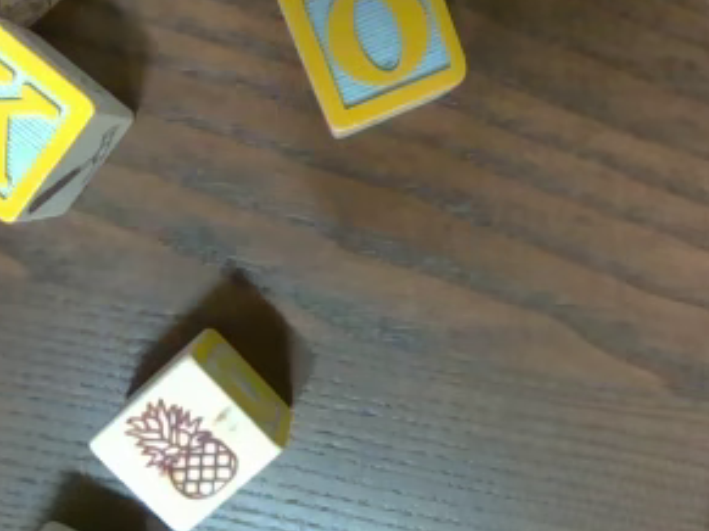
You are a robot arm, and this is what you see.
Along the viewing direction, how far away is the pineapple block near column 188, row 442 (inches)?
6.6 inches
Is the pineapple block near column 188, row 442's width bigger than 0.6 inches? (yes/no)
Yes
